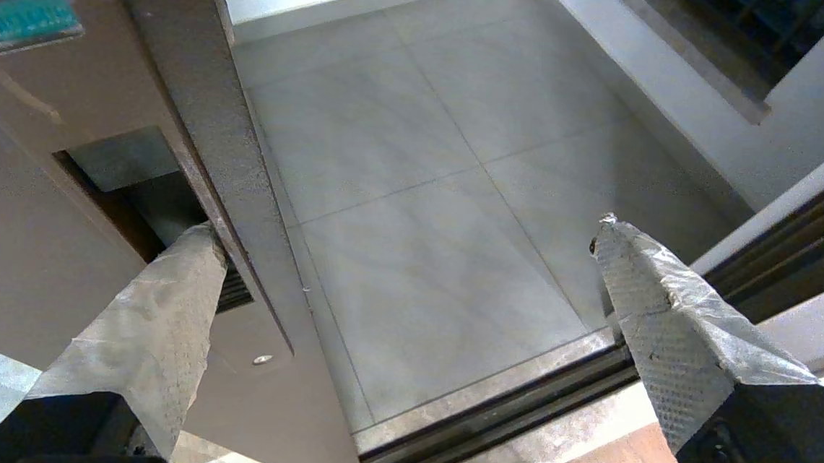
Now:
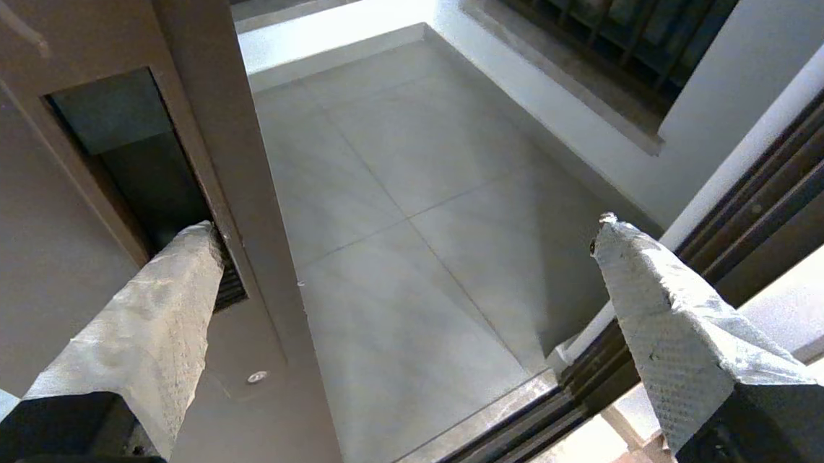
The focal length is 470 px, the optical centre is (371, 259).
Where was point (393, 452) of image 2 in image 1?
[448, 385]
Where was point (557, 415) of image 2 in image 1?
[613, 370]
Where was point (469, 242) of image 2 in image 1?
[541, 194]
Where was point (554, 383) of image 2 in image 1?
[611, 340]
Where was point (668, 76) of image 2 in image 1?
[789, 39]
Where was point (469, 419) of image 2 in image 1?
[524, 363]
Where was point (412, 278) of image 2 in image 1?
[482, 224]
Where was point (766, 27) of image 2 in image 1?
out of view
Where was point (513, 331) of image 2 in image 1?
[575, 287]
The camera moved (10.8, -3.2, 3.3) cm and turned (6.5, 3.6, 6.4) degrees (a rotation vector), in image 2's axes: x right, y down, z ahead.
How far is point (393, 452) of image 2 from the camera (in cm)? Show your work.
Match in image 1: (448, 385)
Lens distortion: small
Corrected for the turn = (448, 385) rotated by (-6.5, -3.6, -6.4) degrees = (437, 434)
Disparity in x = 437 − 393 = 44 px
Pixels from centre = 437 − 371 = 66 px
Depth = (focal length × move right − pixels from centre × move ahead) ÷ disparity = (470 × 10.8 − 66 × 3.3) ÷ 44 = (5076 − 217.8) ÷ 44 = 4858.2 ÷ 44 = 110.4 cm
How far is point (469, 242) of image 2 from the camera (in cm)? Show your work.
Match in image 1: (541, 194)
Lens distortion: small
Corrected for the turn = (541, 194) rotated by (-6.5, -3.6, -6.4) degrees = (502, 232)
Disparity in x = 502 − 469 = 33 px
Pixels from centre = 502 − 371 = 131 px
Depth = (focal length × move right − pixels from centre × move ahead) ÷ disparity = (470 × 10.8 − 131 × 3.3) ÷ 33 = (5076 − 432.3) ÷ 33 = 4643.7 ÷ 33 = 140.7 cm
